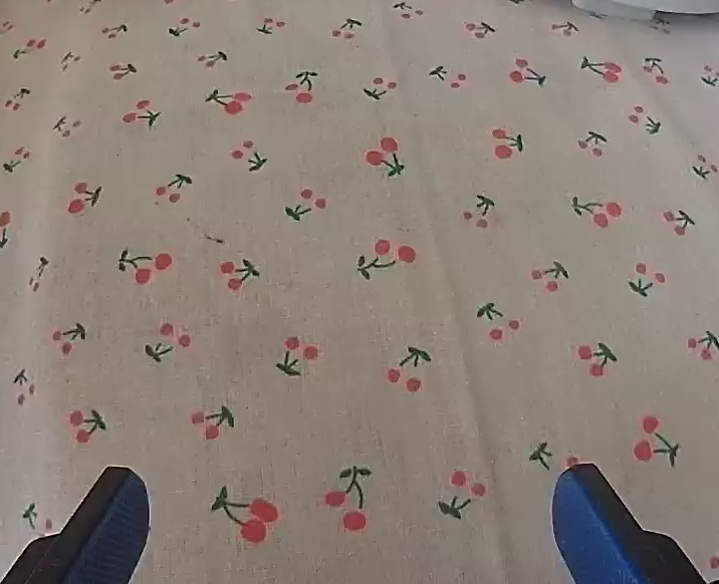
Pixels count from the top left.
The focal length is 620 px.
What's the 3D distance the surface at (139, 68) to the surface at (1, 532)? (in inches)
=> 7.4 inches
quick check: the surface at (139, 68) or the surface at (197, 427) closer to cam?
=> The surface at (197, 427)
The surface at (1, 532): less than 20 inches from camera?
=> Yes
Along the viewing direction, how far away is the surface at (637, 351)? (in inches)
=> 7.0 inches
